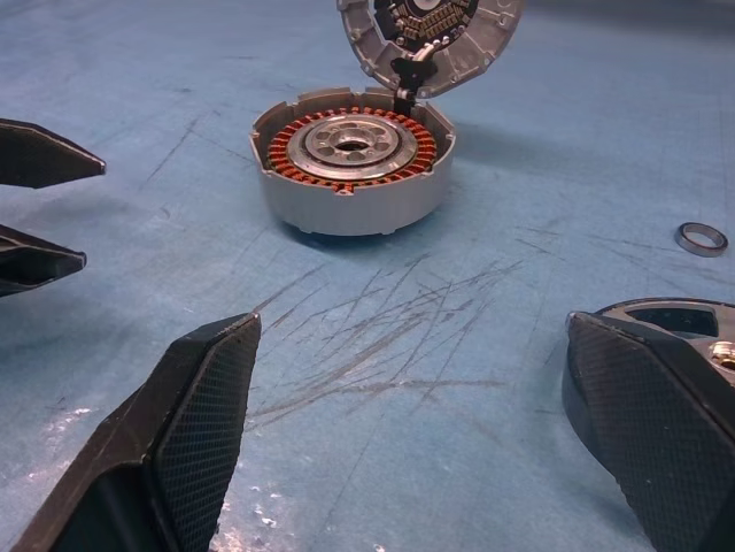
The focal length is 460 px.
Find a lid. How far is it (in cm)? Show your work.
Position in the image: (467, 33)
Edges: (353, 49), (503, 49)
Span in the image = 503 − 353 = 150 px
Actual span ≈ 7.4 cm
Depth = focal length × actual span ÷ span in the image = 460 × 7.4 ÷ 150 = 22.7 cm
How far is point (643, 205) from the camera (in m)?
0.23
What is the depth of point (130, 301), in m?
0.19
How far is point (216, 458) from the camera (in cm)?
7.7
